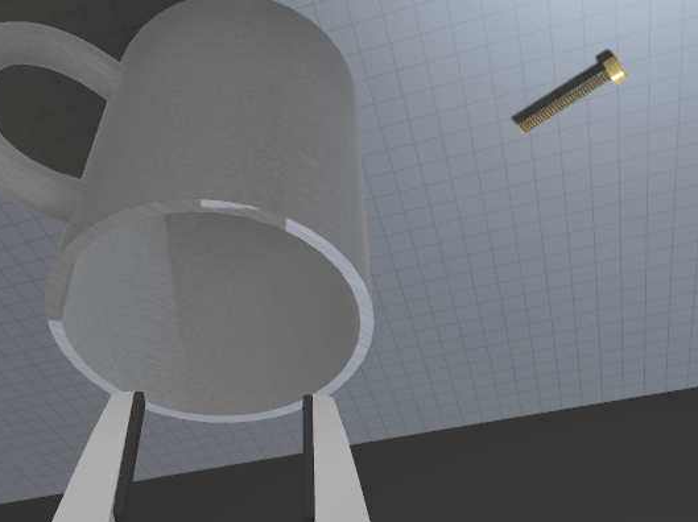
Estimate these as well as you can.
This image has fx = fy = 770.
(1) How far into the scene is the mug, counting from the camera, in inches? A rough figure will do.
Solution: 6 inches
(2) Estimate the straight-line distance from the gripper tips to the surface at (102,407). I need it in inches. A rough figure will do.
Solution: 8 inches
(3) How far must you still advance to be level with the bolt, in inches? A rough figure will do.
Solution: 4 inches
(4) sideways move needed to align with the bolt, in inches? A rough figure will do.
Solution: right by 4 inches
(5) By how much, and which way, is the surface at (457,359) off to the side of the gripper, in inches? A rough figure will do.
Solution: right by 3 inches
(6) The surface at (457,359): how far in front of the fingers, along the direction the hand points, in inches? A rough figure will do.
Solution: 5 inches
